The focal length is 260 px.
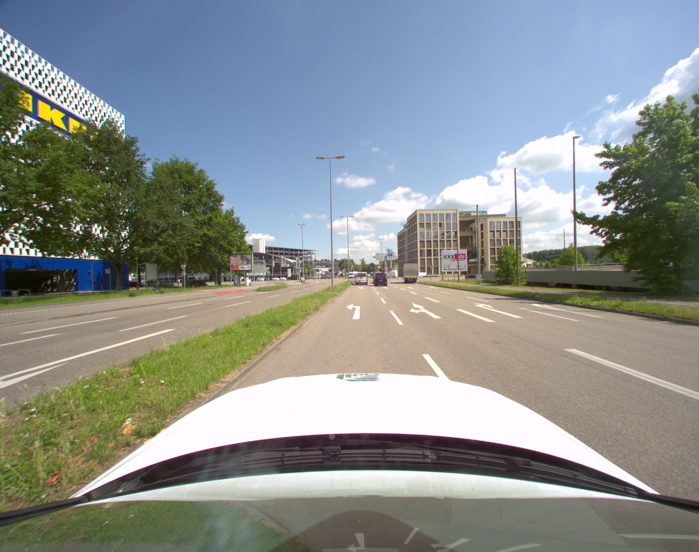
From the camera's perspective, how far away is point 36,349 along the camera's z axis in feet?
20.1

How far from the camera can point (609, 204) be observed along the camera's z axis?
50.0ft

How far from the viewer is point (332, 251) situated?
78.8 ft

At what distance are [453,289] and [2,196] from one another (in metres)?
32.2

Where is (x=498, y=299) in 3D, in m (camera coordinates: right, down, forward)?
(8.24, 1.42, 14.98)

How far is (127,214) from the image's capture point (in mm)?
29247

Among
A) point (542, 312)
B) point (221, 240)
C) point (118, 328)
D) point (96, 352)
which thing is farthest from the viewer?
point (221, 240)

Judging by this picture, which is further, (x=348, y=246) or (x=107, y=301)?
(x=348, y=246)

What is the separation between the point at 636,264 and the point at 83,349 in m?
22.4

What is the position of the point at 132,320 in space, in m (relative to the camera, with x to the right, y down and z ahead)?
(-8.82, 1.81, 10.38)

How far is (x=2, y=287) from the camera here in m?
28.2

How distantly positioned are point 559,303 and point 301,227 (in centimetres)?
5755

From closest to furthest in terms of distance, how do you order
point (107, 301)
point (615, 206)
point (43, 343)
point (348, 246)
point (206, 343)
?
point (206, 343) → point (43, 343) → point (615, 206) → point (107, 301) → point (348, 246)

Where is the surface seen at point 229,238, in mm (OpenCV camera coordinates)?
(-20685, -5856, 43373)

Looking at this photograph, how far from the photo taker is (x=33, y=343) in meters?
6.87

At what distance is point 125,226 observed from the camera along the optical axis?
28362 mm

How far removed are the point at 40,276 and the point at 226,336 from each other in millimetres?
54802

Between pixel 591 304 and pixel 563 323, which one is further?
pixel 591 304

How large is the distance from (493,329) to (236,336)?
21.5 ft

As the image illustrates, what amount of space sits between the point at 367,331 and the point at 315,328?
1.58 m

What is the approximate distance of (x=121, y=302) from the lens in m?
19.9

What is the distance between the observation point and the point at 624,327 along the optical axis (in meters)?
7.30

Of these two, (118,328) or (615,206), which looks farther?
(615,206)
